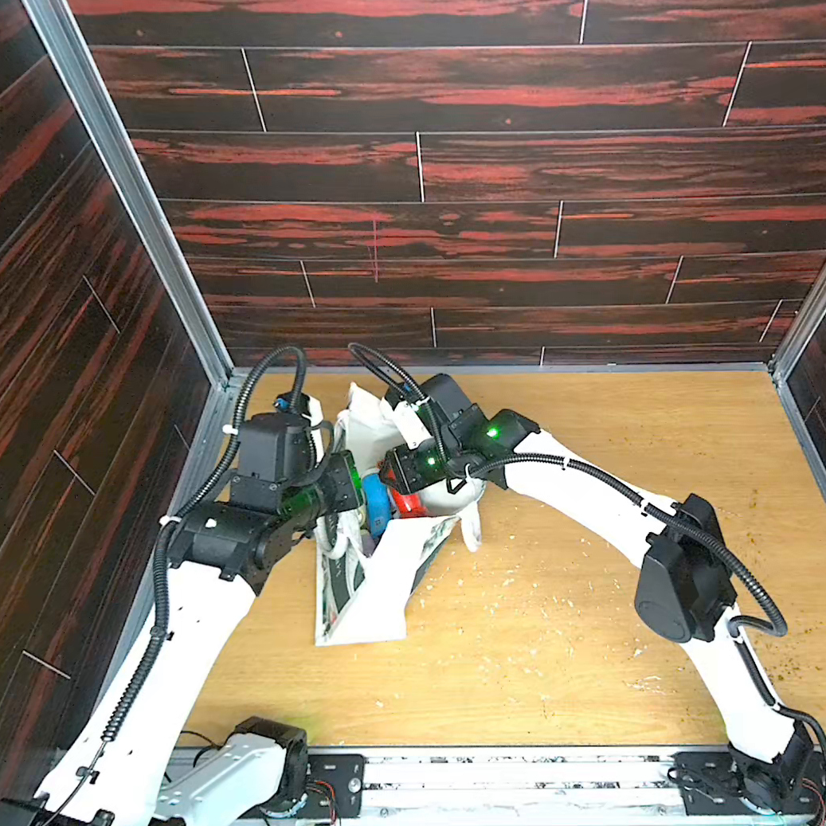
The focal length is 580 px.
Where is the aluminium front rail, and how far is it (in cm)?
(449, 796), 75.3 cm
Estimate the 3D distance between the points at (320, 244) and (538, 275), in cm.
38.2
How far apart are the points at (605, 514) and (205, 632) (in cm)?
36.5
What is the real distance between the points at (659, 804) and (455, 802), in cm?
25.8
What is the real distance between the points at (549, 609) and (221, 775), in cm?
50.1
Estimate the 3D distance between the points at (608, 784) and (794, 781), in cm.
22.6
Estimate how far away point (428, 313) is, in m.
1.128
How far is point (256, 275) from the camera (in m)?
1.054
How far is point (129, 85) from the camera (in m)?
0.823
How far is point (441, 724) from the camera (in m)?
0.806
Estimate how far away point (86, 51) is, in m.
0.792
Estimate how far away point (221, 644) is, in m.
0.476
